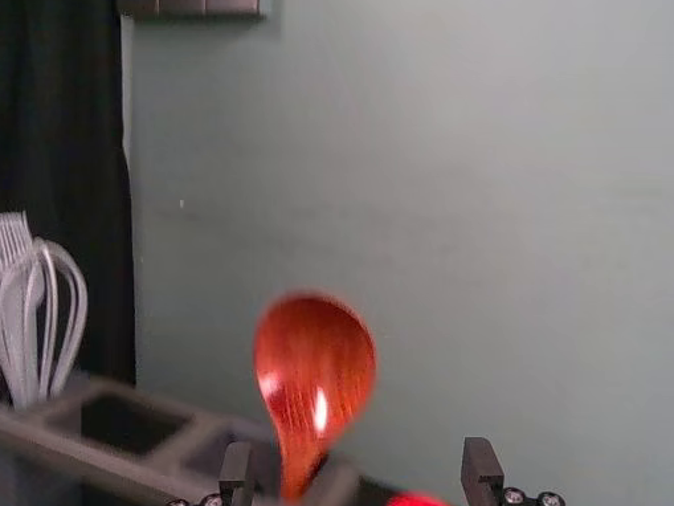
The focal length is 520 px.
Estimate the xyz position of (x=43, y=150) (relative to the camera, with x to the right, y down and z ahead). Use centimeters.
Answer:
(-46.3, -16.2, 80.7)

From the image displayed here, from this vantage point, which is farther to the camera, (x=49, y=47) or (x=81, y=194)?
(x=81, y=194)

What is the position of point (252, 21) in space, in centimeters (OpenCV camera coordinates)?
(-12.6, -34.2, 77.4)

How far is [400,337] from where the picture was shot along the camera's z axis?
781mm

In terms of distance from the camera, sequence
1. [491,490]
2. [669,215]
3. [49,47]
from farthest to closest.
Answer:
[49,47] > [669,215] > [491,490]

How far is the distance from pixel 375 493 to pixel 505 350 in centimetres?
33.3

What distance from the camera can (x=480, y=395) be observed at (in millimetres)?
752

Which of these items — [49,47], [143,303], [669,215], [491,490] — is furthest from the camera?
[143,303]

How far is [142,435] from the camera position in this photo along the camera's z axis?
0.253 m

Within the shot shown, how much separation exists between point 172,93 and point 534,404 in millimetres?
730

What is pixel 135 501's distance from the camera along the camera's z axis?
229 millimetres

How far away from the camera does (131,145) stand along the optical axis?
90.3 centimetres

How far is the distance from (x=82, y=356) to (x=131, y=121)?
1.443ft

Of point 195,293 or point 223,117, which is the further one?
point 195,293

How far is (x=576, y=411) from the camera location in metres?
0.705

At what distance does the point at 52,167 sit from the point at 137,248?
199 mm

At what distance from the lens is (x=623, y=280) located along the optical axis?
2.142ft

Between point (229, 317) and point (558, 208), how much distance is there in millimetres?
544

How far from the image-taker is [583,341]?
68.4 cm

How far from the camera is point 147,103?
2.866ft

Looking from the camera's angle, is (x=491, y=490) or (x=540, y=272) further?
(x=540, y=272)

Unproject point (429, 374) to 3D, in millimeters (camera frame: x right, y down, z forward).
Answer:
(137, 181, 775)

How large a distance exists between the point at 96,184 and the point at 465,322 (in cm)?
63.8
